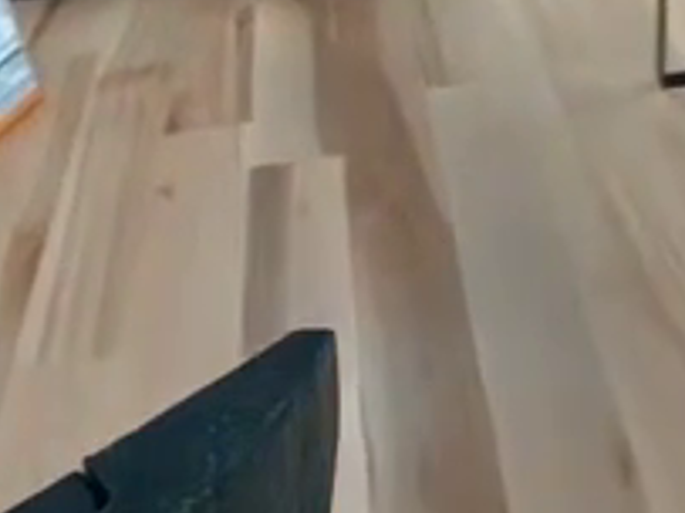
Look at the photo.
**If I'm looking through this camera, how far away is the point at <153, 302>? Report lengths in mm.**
About 460 mm

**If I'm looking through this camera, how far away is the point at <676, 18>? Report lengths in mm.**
About 577 mm

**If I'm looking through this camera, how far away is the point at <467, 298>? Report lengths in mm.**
About 431 mm

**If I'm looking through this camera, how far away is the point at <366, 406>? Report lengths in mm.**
About 396 mm

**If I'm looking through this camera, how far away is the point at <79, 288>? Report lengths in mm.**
About 473 mm

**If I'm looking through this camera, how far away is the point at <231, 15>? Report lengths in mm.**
About 648 mm

